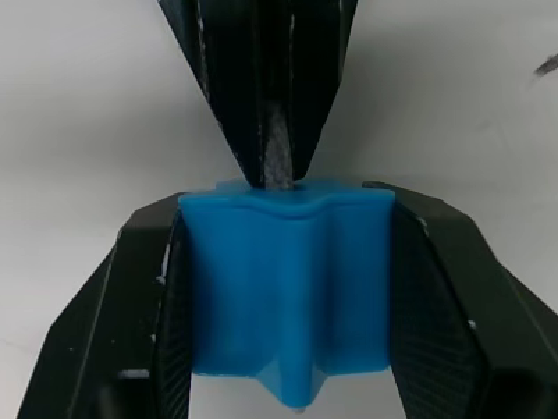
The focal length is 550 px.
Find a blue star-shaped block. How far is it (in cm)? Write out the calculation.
Position in the image: (287, 283)
Edges: (194, 299), (389, 292)
Size in the image = √((389 − 194)² + (299 − 292)²) = 195 px
Actual size ≈ 2.9 cm
Depth = focal length × actual size / size in the image = 550 × 2.9 / 195 = 8.2 cm
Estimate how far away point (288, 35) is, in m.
0.077
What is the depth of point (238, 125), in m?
0.084
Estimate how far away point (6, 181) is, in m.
0.104
